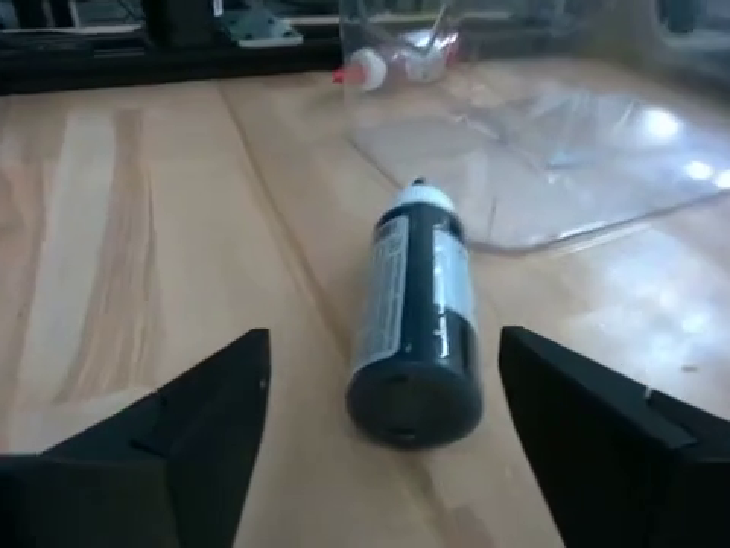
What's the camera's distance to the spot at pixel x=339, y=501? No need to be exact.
The depth of the spot at pixel x=339, y=501 is 124 millimetres.
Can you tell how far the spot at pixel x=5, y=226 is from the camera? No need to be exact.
From the lens, the spot at pixel x=5, y=226 is about 209 millimetres away.
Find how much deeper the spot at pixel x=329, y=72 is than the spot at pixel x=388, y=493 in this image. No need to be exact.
The front-to-back separation from the spot at pixel x=388, y=493 back to the spot at pixel x=329, y=72 is 267 millimetres.
